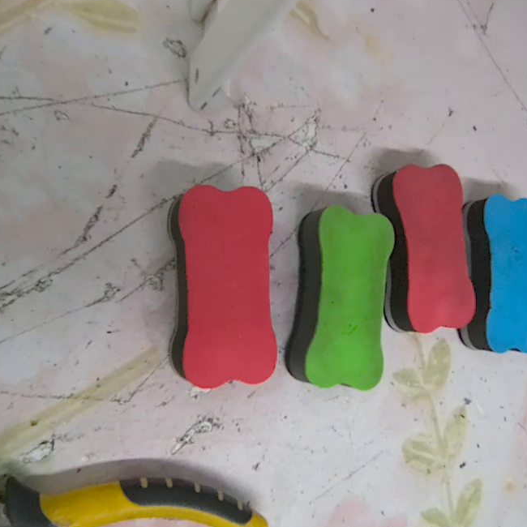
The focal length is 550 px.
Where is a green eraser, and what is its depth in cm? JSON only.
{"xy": [342, 242], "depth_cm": 23.1}
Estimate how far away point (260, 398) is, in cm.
23.3
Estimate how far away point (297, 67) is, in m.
0.25
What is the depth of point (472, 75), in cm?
29.0
